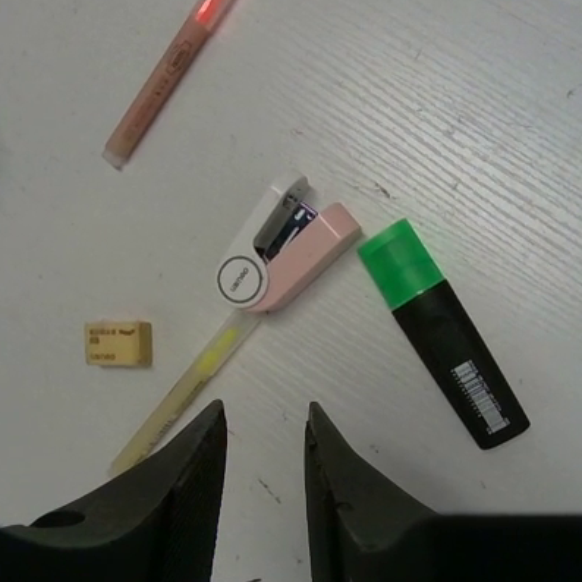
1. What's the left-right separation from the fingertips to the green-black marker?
right 7.2 cm
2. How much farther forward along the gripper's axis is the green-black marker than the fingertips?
7.9 cm
